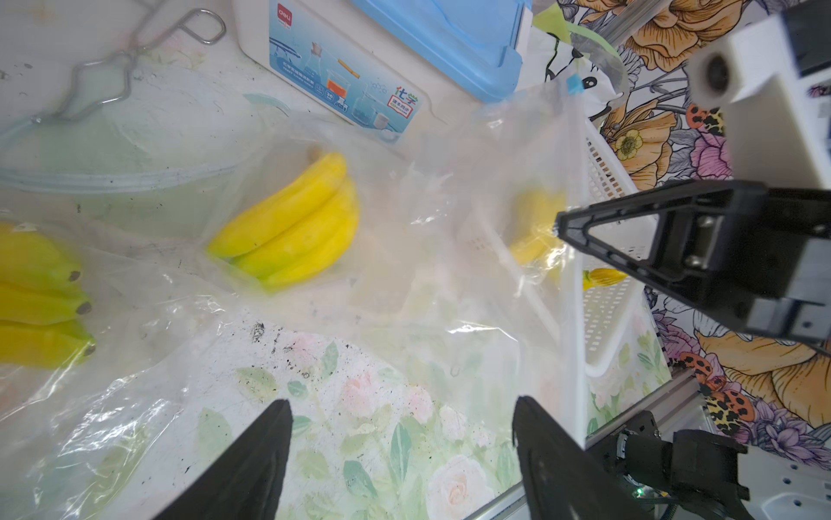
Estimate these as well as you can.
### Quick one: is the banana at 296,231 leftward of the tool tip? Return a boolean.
True

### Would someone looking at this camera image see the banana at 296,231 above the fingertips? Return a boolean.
True

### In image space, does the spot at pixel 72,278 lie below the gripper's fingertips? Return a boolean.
False

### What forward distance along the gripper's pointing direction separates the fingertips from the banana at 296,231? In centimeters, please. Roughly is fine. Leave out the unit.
20

